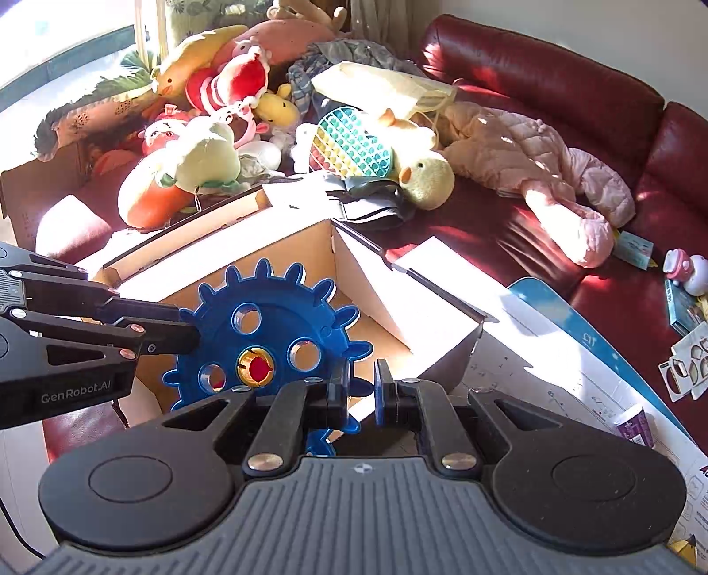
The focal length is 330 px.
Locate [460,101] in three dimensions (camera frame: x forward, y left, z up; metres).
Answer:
(0.778, -0.263, 0.503)

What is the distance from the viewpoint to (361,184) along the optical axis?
58.8 cm

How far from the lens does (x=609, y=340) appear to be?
0.464m

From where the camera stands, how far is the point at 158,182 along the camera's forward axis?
1.732ft

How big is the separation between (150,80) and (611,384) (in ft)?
4.829

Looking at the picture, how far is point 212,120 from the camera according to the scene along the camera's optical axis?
62.2 centimetres

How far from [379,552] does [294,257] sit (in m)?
0.375

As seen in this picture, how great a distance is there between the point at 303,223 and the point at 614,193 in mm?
821

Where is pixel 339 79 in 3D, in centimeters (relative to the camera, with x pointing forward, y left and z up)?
(67.4, 6.0, 49.0)

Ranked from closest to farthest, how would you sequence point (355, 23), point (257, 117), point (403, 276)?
point (403, 276) → point (257, 117) → point (355, 23)

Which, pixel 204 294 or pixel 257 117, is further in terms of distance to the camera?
pixel 257 117

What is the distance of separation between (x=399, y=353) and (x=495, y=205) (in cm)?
46.4

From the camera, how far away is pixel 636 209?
68.5 cm

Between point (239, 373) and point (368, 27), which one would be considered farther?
point (368, 27)

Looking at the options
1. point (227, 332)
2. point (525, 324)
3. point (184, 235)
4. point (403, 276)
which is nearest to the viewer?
point (227, 332)

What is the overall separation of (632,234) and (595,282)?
0.310 metres

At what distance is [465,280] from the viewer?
1.598 ft

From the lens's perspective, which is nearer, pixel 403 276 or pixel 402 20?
pixel 403 276

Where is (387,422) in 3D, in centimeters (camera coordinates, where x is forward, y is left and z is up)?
(9.6, -0.7, -4.2)

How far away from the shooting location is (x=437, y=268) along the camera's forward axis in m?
0.501

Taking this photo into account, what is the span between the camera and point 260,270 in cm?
17.0

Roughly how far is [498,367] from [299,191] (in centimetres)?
36.0

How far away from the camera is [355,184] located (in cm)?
58.9
